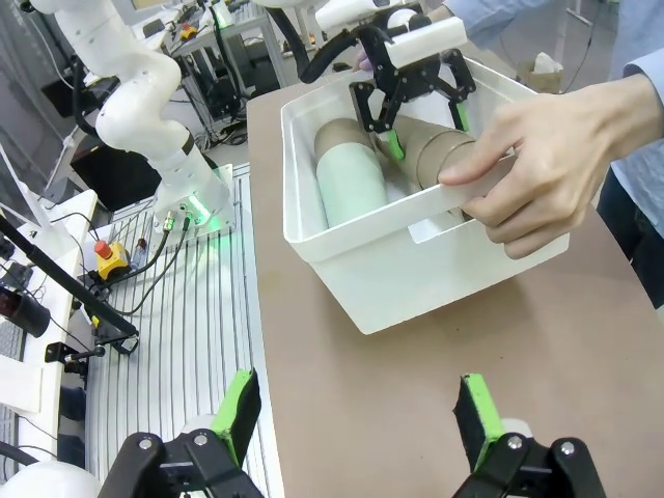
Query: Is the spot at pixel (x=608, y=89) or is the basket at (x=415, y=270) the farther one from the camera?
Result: Looks like the basket at (x=415, y=270).
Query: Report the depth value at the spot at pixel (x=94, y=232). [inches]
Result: I'd estimate 37.7 inches.
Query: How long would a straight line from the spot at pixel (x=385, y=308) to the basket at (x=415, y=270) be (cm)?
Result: Around 5.8 centimetres.
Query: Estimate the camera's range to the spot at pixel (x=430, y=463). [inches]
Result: Around 15.7 inches.
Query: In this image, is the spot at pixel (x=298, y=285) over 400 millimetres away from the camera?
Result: yep
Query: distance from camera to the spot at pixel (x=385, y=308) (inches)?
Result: Roughly 14.6 inches from the viewpoint.
